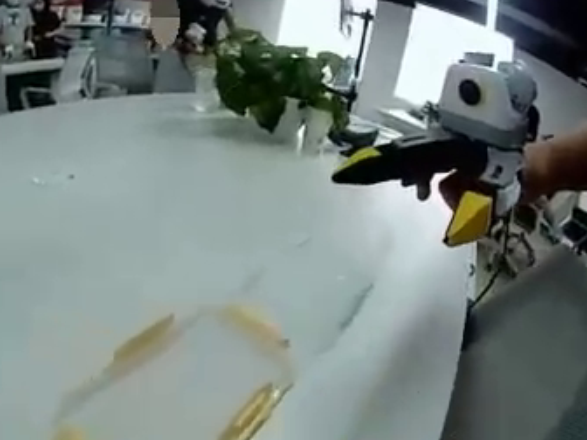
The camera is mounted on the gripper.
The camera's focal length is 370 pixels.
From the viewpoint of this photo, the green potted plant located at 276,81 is 33.8 inches away.
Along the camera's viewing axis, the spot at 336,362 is 12.2 inches out.
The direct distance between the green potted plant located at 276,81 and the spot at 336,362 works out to 28.3 inches.
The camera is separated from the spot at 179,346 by 10.7 inches.
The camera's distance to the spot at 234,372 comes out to 10.4 inches.
